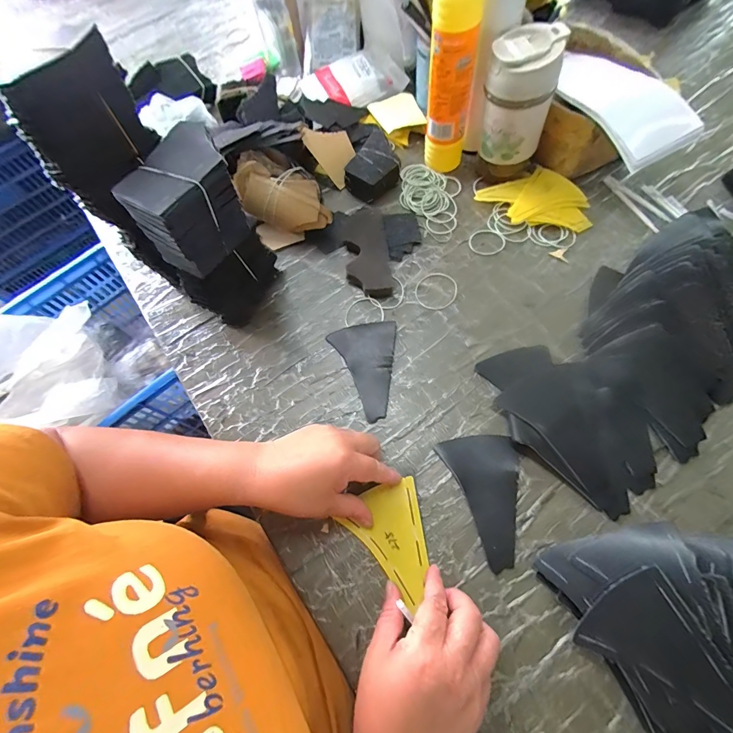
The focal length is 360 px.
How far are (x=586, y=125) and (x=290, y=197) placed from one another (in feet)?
1.241

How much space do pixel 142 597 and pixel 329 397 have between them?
0.248 metres

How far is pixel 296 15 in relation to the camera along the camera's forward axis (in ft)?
2.034

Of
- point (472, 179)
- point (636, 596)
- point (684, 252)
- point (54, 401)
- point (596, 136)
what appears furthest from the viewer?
point (54, 401)

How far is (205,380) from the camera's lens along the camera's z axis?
440 mm

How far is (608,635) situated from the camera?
0.923ft

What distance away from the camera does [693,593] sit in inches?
10.71

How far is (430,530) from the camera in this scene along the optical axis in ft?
1.150

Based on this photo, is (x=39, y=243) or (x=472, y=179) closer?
(x=472, y=179)

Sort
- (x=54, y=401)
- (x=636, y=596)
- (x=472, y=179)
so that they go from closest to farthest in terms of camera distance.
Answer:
(x=636, y=596), (x=472, y=179), (x=54, y=401)

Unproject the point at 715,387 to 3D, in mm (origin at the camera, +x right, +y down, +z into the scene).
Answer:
(351, 21, 365)

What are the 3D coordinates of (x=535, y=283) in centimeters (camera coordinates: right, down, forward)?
(21.3, -10.4, 45.6)

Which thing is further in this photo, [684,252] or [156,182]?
[684,252]

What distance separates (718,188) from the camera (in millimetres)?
475

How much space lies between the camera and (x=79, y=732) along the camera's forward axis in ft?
0.514

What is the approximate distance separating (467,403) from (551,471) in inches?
4.12

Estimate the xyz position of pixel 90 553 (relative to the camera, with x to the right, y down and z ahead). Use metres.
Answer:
(-0.163, 0.110, 0.214)

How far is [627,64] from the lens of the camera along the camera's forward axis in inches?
18.35

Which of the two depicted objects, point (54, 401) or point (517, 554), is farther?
point (54, 401)

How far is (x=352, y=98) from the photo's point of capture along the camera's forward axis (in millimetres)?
604

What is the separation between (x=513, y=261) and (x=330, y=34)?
517mm

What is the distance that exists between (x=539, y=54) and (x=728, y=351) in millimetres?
368

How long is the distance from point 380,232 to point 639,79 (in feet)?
1.249
